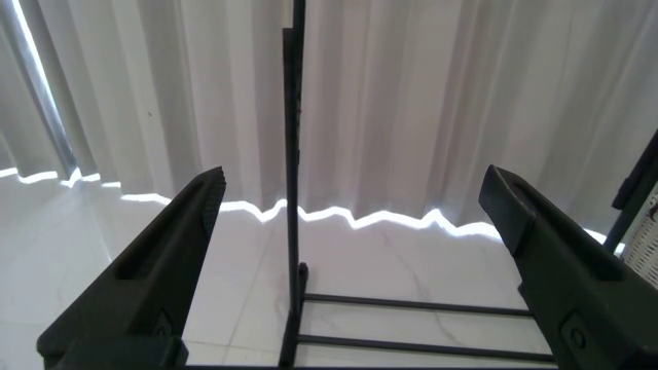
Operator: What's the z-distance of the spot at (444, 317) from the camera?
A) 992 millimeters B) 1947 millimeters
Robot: A
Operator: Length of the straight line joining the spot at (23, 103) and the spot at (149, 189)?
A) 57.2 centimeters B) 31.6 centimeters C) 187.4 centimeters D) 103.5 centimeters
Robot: A
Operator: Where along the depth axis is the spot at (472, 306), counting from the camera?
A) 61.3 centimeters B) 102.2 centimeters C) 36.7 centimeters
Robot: B
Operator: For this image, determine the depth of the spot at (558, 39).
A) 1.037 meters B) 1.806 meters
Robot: A
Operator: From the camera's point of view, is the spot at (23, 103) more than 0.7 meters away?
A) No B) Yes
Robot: B
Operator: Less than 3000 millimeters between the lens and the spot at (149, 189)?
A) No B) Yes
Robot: B
